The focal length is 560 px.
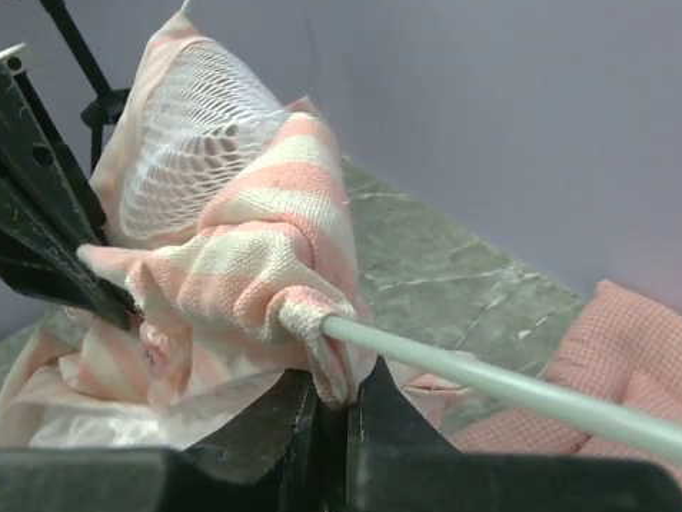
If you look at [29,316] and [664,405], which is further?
[29,316]

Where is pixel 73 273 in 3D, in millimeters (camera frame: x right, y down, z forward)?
(-115, 8, 246)

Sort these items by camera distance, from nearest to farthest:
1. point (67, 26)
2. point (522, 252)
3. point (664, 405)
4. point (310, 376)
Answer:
point (310, 376) → point (664, 405) → point (67, 26) → point (522, 252)

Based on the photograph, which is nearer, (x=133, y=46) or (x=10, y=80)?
(x=10, y=80)

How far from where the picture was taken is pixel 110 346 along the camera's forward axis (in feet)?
0.805

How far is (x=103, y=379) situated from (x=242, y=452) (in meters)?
0.187

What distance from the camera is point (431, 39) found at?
0.688 meters

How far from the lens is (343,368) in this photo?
4.46 inches

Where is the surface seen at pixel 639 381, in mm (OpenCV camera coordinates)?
(288, 121, 523)

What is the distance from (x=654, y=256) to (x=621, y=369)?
12.2 cm

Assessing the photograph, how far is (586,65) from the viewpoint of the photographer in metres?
0.521

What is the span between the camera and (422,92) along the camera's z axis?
0.751 meters

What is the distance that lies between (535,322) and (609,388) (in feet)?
0.478

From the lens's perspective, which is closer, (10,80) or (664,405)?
(10,80)

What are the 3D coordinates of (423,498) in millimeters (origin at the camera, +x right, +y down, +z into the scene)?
(5, 14, 31)

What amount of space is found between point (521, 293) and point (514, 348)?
89mm

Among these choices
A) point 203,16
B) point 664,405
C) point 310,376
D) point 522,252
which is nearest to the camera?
point 310,376

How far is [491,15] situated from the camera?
1.936 feet

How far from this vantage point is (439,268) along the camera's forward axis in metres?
0.751

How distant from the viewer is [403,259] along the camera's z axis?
77.8cm

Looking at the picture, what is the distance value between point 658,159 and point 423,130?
345 millimetres

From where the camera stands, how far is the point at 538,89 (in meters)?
0.584

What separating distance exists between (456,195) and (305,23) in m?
0.378
